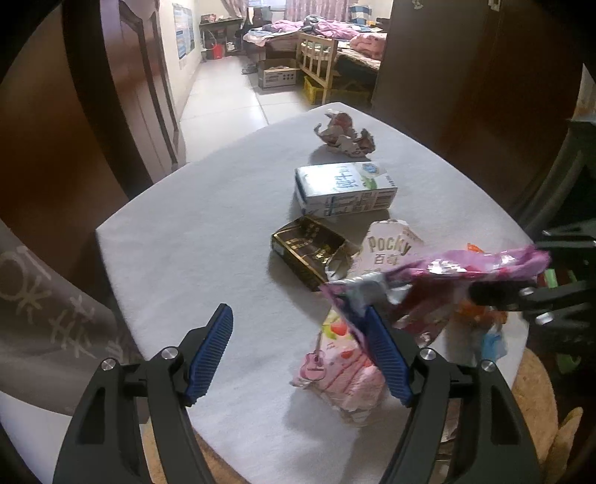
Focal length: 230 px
dist the milk carton at pixel column 346, row 188 to the spot at pixel column 142, row 306, in centimeters?
23.9 centimeters
From where the camera stands, is the tabletop at pixel column 209, row 231 or the spot at pixel column 145, row 96 closer?
The tabletop at pixel column 209, row 231
What's the distance to the crumpled wrapper at pixel column 345, row 134 from the camera position, in centimeters?
28.9 centimeters
What's farther from the viewpoint: the spot at pixel column 167, row 162 or the spot at pixel column 142, row 306?
The spot at pixel column 167, row 162
Say the depth of the milk carton at pixel column 346, row 188. (Unit: centimeters)
22.6 centimeters
